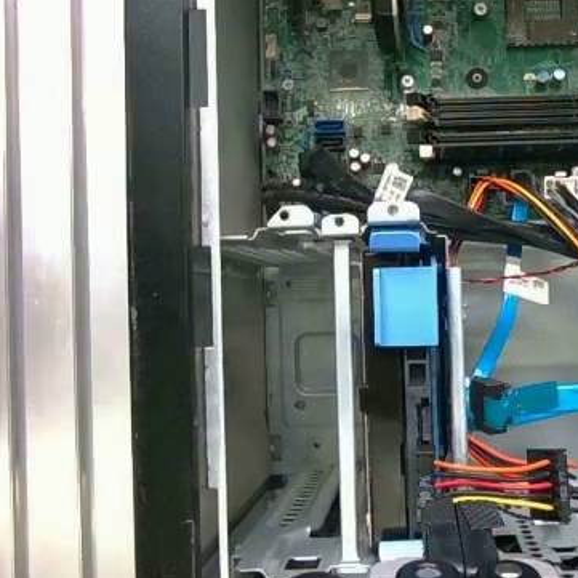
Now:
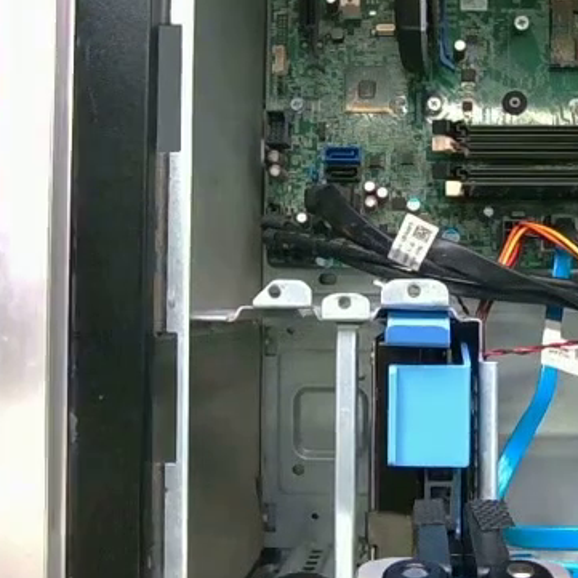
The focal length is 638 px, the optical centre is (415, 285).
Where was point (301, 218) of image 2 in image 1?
[296, 183]
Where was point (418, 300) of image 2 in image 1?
[396, 217]
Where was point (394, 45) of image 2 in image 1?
[371, 32]
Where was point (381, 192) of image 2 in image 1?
[364, 158]
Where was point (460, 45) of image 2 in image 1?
[428, 30]
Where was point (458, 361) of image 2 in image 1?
[427, 265]
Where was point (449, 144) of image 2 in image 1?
[421, 114]
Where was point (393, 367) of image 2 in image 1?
[376, 269]
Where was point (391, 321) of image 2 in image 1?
[374, 233]
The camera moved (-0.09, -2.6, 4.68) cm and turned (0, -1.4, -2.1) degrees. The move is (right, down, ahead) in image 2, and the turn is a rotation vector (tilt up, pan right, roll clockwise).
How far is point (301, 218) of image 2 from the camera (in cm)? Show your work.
Same point in image 1: (296, 183)
Lens distortion: small
Without the rotation = (296, 183) rotated by (0, 1.4, 2.1) degrees = (316, 179)
Disparity in y = 179 − 218 = -39 px
Pixels from centre = 179 − 285 = -106 px
Depth = (focal length × move down − pixels from centre × move ahead) ÷ disparity = (638 × (-2.6) − (-106) × 4.68) ÷ (-39) = (-1658.8 − (-496.08)) ÷ (-39) = -1162.72 ÷ (-39) = 29.8 cm
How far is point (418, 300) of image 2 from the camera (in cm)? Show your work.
Same point in image 1: (396, 217)
Lens distortion: small
Without the rotation = (396, 217) rotated by (0, 1.4, 2.1) degrees = (414, 217)
Disparity in y = 217 − 300 = -83 px
Pixels from centre = 217 − 285 = -68 px
Depth = (focal length × move down − pixels from centre × move ahead) ÷ disparity = (638 × (-2.6) − (-68) × 4.68) ÷ (-83) = (-1658.8 − (-318.24)) ÷ (-83) = -1340.56 ÷ (-83) = 16.2 cm
